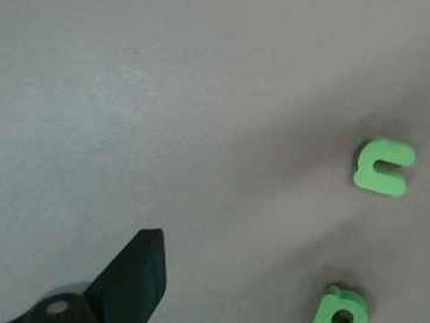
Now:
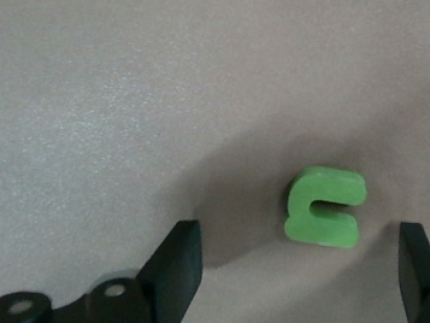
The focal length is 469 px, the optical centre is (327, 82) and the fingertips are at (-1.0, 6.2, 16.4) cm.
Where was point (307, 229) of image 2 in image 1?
[368, 179]
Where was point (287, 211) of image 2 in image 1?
[356, 165]
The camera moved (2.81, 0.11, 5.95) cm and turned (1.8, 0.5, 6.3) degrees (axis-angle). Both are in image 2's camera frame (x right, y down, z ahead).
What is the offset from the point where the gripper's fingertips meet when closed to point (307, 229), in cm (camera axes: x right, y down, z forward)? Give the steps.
Same point in image 1: (368, 179)
Lens distortion: small
Without the rotation = (368, 179) rotated by (-1.8, -0.5, -6.3) degrees = (375, 189)
Parallax in x = 375 − 307 = 68 px
Pixels from centre = 375 − 327 = 48 px
Depth = (focal length × move right − pixels from centre × move ahead) ÷ parallax = (469 × 2.81 − 48 × 5.95) ÷ 68 = (1317.89 − 285.6) ÷ 68 = 1032.29 ÷ 68 = 15.2 cm
Right of the camera = (x − centre x) × depth ÷ focal length = (307 − 327) × 15.2 ÷ 469 = -0.6 cm
Down from the camera = (y − centre y) × depth ÷ focal length = (229 − 82) × 15.2 ÷ 469 = 4.8 cm
From the fingertips = (right, down, depth) − fingertips = (-0.6, 4.8, 15.2) − (-1.0, 6.2, 16.4) = (0.4, -1.4, -1.2) cm
Would closing now pinch that exact spot? maybe
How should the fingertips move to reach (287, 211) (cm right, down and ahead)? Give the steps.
Same point in image 1: (356, 165)
Lens distortion: small
Without the rotation = (356, 165) rotated by (-1.8, -0.5, -6.3) degrees = (362, 177)
Parallax in x = 362 − 287 = 75 px
Pixels from centre = 362 − 327 = 35 px
Depth = (focal length × move right − pixels from centre × move ahead) ÷ parallax = (469 × 2.81 − 35 × 5.95) ÷ 75 = (1317.89 − 208.25) ÷ 75 = 1109.64 ÷ 75 = 14.8 cm
Right of the camera = (x − centre x) × depth ÷ focal length = (287 − 327) × 14.8 ÷ 469 = -1.3 cm
Down from the camera = (y − centre y) × depth ÷ focal length = (211 − 82) × 14.8 ÷ 469 = 4.1 cm
From the fingertips = (right, down, depth) − fingertips = (-1.3, 4.1, 14.8) − (-1.0, 6.2, 16.4) = (-0.3, -2.1, -1.6) cm
Would closing now pinch that exact spot? no
